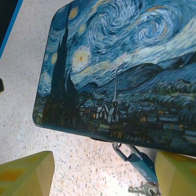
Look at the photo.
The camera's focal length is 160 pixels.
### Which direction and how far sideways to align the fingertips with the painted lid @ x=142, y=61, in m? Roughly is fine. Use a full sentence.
The left/right gap between the gripper fingers and the painted lid @ x=142, y=61 measures 0.02 metres to the right.

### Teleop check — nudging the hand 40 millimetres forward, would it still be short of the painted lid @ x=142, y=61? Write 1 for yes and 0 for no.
0

